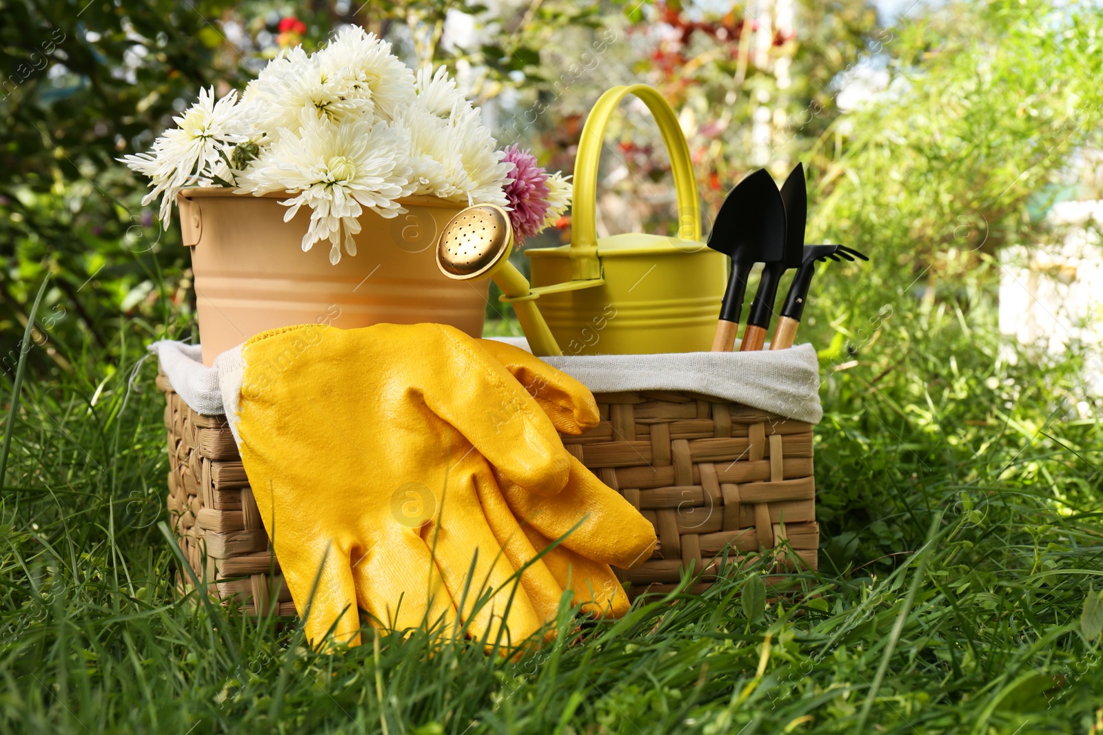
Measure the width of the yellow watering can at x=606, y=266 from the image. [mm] Approx. 192 millimeters
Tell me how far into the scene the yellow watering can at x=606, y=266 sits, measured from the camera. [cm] Approx. 78.2 centimeters
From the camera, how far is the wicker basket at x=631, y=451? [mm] Approx. 766 millimeters
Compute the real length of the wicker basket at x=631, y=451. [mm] Approx. 423 millimeters
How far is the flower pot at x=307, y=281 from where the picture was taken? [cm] Approx. 72.8 centimeters
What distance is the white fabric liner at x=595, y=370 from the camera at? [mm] Approx. 756 millimeters
